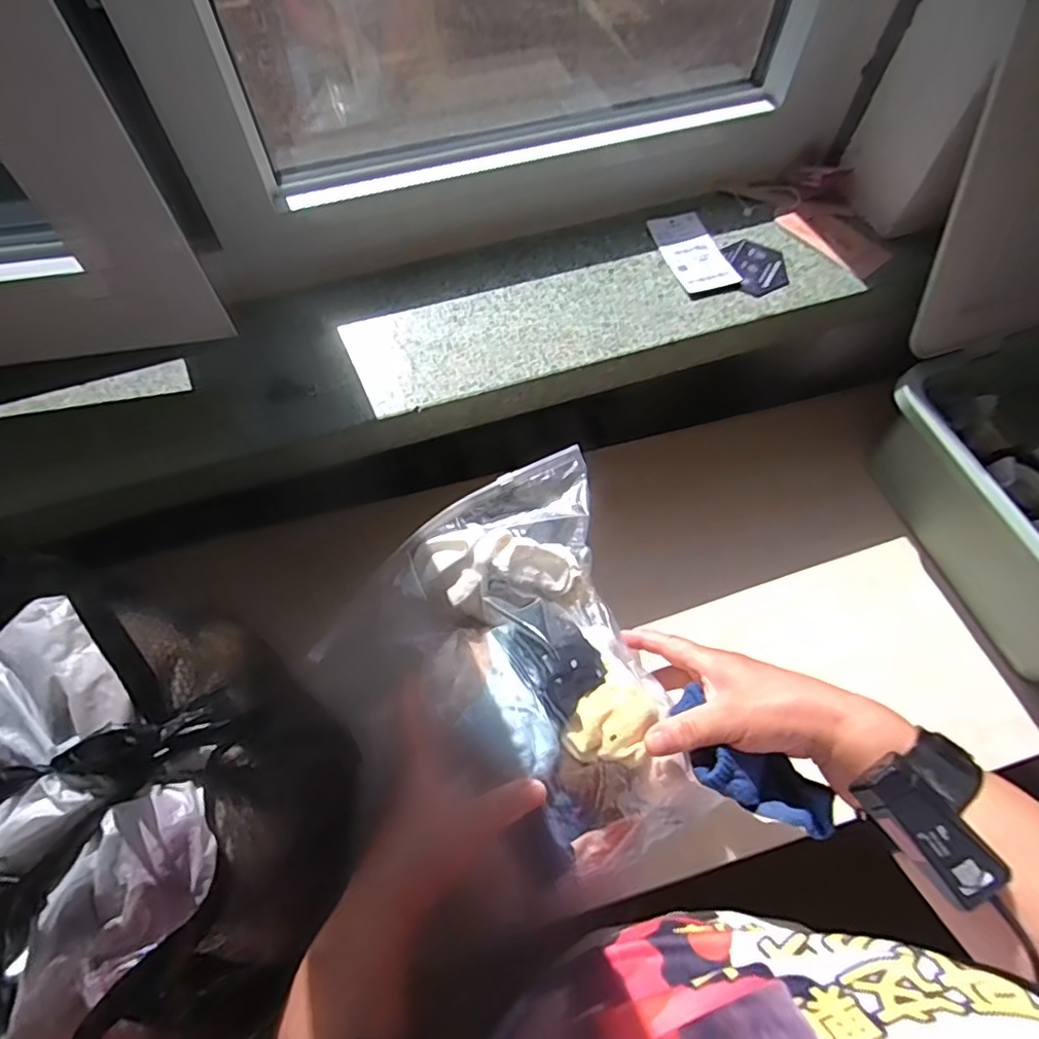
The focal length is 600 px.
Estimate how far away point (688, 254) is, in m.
0.55
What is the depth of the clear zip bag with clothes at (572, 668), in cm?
43.3
